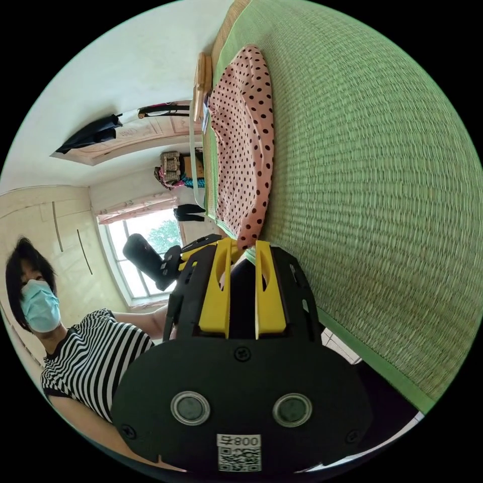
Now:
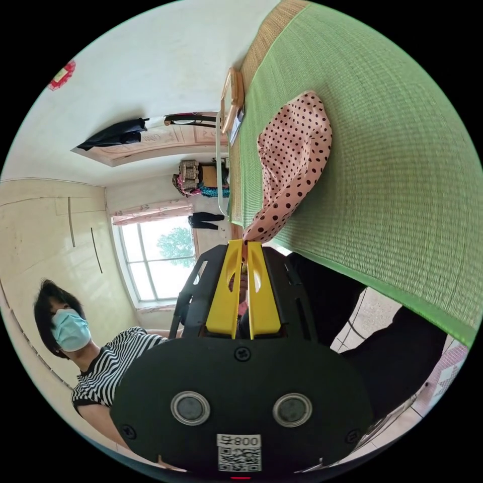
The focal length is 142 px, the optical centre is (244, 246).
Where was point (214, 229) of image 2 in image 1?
[200, 220]
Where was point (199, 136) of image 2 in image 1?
[177, 126]
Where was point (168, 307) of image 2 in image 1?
[160, 302]
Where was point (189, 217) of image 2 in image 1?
[175, 210]
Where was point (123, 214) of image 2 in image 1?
[107, 212]
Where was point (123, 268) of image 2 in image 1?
[113, 267]
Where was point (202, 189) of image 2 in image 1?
[185, 181]
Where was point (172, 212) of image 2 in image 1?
[156, 206]
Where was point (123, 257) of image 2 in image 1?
[111, 255]
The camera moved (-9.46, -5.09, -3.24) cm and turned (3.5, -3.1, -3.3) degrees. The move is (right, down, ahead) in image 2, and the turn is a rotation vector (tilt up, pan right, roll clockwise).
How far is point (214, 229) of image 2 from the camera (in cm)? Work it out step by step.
Same point in image 1: (200, 220)
Lens distortion: small
With the camera's turn undone = (200, 220) rotated by (-3.5, 3.1, 3.3) degrees = (210, 227)
Disparity in x = 210 - 214 = -4 px, too small to triangulate
Depth ≈ 274.5 cm
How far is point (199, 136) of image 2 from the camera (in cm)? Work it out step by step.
Same point in image 1: (177, 126)
Lens distortion: too large to triangulate
Depth ≈ 133.8 cm
